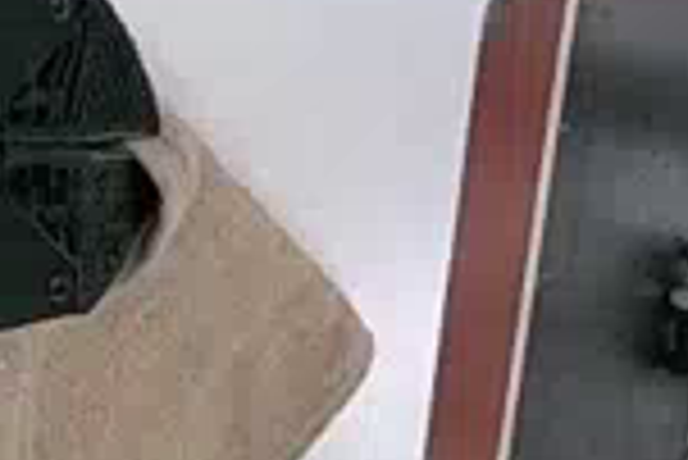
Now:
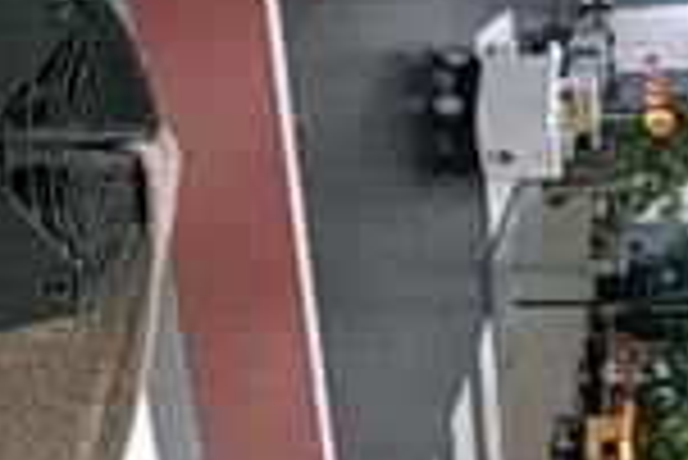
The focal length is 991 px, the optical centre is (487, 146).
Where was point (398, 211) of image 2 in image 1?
[608, 396]
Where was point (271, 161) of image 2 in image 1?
[504, 321]
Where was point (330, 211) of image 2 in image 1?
[544, 383]
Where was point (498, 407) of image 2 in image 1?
out of view
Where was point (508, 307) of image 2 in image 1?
out of view
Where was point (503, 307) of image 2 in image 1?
out of view
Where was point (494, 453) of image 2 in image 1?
out of view
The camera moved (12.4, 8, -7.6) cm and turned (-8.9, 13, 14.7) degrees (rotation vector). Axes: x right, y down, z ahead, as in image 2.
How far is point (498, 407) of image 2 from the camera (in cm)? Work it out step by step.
Match in image 1: out of view, so can't triangulate
Depth ≈ 700.8 cm
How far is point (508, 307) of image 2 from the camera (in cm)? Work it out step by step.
Match in image 1: out of view, so can't triangulate
Depth ≈ 713.2 cm
